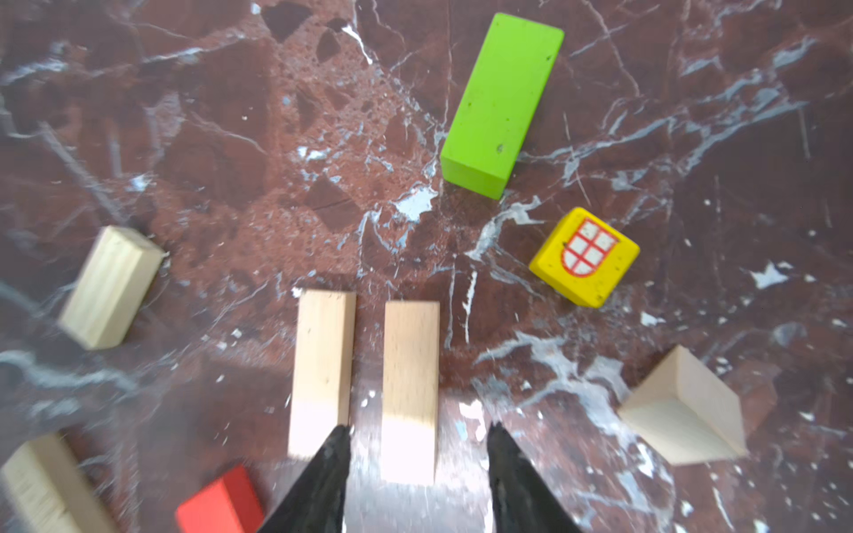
Q: What's the camera's distance to the yellow cube at <582, 261>? Report lengths in centimeters. Number only.
A: 12.3
Q: you're the gripper. is the red cube at <223, 509> less than 9 centimetres from your fingertips? Answer yes or no.
A: no
Q: find the forward offset of the green bar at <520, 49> from the fingertips along the tool axis
Report lengths in centimeters. Number only.
A: 8.5
Q: Move the jaws to point at the green bar: how far each way? Report lengths in centimeters.
A: right by 4.5 and up by 10.7
Q: does the plain plank at <410, 367> fall within 2 centimetres of gripper tips
Answer yes or no.
A: no
Q: With respect to the gripper, is the yellow cube at <582, 261> located on the left or on the right?
A: right
Q: Looking through the gripper camera, what's the vertical distance between the gripper's aim line and the yellow cube at <582, 261>? Report lengths in centimeters.
A: up by 3.4
